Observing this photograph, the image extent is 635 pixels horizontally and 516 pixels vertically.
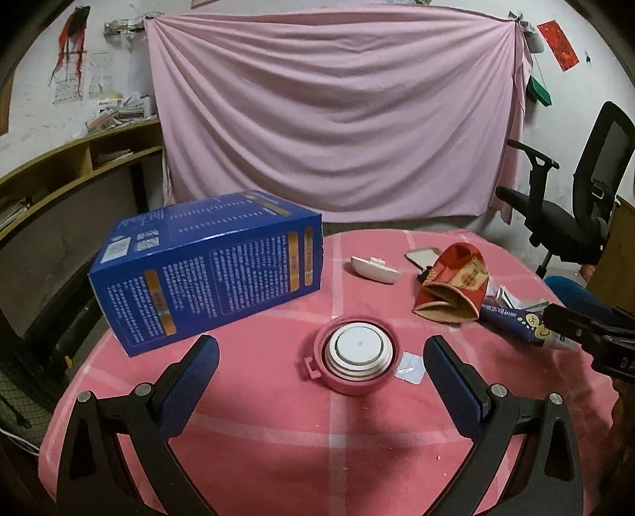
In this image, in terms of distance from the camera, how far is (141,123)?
65.9 cm

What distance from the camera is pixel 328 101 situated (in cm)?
79.5

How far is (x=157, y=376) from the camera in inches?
5.04

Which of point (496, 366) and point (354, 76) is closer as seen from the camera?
point (496, 366)

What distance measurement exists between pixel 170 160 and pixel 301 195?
632 millimetres

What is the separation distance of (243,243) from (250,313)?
5.7 cm

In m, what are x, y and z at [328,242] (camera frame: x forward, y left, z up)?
(0.312, -0.012, 0.033)

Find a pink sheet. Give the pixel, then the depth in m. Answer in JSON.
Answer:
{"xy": [333, 115], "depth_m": 0.834}

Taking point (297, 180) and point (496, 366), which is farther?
point (297, 180)

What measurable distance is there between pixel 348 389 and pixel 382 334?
41 mm

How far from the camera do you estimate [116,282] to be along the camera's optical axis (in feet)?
0.375

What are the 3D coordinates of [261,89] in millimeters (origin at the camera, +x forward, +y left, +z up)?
(764, 227, 710)

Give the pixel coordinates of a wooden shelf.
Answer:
(71, 166)

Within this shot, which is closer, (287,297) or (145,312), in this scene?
(145,312)

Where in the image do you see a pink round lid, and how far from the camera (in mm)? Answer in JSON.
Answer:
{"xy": [353, 353], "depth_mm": 135}

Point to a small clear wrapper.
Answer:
(411, 366)

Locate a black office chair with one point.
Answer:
[570, 232]

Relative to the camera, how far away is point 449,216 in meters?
1.081

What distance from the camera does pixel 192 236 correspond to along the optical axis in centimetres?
14.7

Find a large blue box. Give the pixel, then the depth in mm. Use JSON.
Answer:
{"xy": [210, 269], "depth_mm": 155}

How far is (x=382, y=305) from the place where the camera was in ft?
0.665

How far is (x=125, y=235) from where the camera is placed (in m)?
0.148

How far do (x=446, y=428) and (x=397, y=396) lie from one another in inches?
1.55
